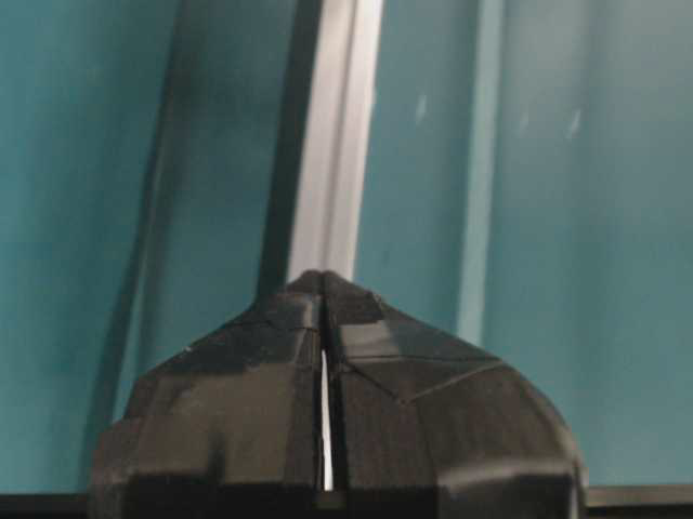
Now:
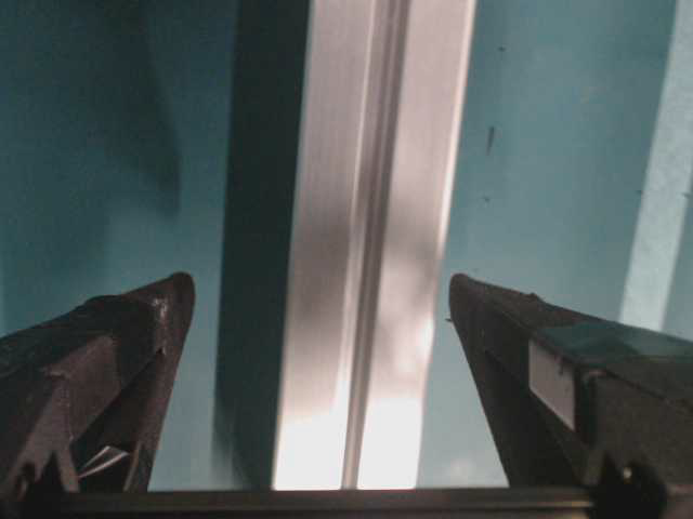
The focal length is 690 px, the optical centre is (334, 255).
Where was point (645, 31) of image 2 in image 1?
[456, 197]
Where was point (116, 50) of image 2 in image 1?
[218, 197]
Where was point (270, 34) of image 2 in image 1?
[289, 193]
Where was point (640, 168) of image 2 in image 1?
[459, 256]
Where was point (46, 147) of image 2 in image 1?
[179, 239]
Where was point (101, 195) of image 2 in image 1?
[202, 262]
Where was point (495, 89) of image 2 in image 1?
[390, 219]
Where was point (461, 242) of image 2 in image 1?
[376, 289]
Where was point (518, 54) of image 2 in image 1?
[399, 205]
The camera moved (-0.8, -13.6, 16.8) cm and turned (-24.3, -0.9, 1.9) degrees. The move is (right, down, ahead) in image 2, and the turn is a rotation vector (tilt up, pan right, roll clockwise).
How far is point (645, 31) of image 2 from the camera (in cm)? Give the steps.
Same point in image 1: (456, 197)
Lens distortion: small
Without the rotation = (456, 197) rotated by (24.3, 0.9, -1.9) degrees = (478, -135)
Parallax in x = 478 - 645 = -167 px
Pixels from centre = 478 - 334 = 144 px
Depth = (focal length × move right - pixels from centre × move ahead) / parallax = (690 × (-0.8) - 144 × 16.8) / (-167) = (-552 - 2419.2) / (-167) = -2971.2 / (-167) = 17.8 cm
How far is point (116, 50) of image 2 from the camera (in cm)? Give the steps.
Same point in image 1: (218, 197)
Lens distortion: small
Without the rotation = (218, 197) rotated by (24.3, 0.9, -1.9) degrees = (207, -124)
Parallax in y = -124 - 50 = -174 px
Pixels from centre = -124 - 255 = -379 px
Depth = (focal length × move down - pixels from centre × move ahead) / parallax = (690 × (-13.6) - (-379) × 16.8) / (-174) = (-9384 - (-6367.2)) / (-174) = -3016.8 / (-174) = 17.3 cm
